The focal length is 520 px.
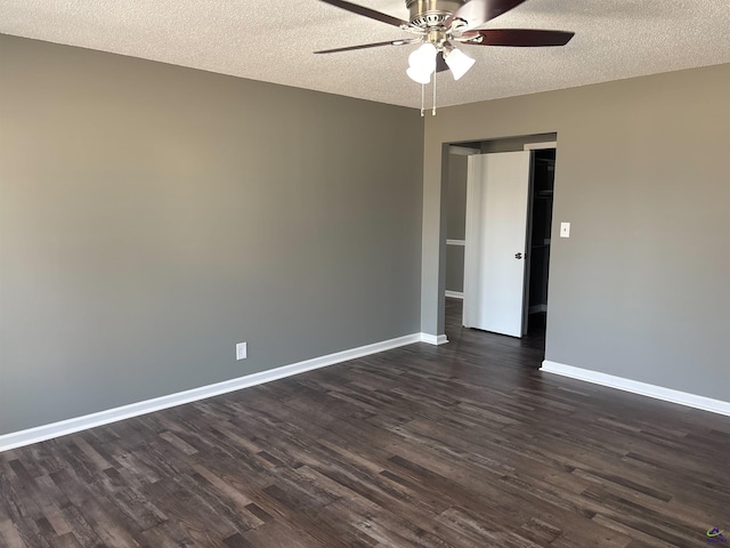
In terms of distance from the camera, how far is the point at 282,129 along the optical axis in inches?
161

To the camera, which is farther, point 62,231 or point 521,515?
point 62,231

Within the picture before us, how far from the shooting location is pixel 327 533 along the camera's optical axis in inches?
90.3

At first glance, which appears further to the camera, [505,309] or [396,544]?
[505,309]

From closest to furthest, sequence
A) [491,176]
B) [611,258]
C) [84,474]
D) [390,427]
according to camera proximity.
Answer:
1. [84,474]
2. [390,427]
3. [611,258]
4. [491,176]

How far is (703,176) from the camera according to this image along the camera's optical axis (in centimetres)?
357

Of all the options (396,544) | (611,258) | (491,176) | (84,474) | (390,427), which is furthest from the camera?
(491,176)

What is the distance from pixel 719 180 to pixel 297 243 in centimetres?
305

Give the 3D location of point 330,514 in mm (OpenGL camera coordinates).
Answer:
(-161, -1114, -2434)

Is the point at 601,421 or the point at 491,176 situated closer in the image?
the point at 601,421

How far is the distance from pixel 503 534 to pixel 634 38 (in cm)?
263

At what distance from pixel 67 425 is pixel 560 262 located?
3.77 meters

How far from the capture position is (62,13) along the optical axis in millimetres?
2531

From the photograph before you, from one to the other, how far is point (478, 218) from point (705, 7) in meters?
3.53

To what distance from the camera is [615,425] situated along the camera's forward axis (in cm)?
340

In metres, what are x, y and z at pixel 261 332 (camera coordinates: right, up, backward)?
(-0.82, -0.46, -4.15)

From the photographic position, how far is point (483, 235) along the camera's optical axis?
5.84 metres

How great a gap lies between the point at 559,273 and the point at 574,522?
7.81ft

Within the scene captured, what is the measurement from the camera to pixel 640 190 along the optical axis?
3.86 m

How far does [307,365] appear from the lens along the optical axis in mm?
4480

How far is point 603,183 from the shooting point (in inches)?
159

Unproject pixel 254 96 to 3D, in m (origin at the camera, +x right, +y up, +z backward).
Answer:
(-0.82, 1.32, -3.90)

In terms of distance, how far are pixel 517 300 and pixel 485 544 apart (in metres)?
3.68
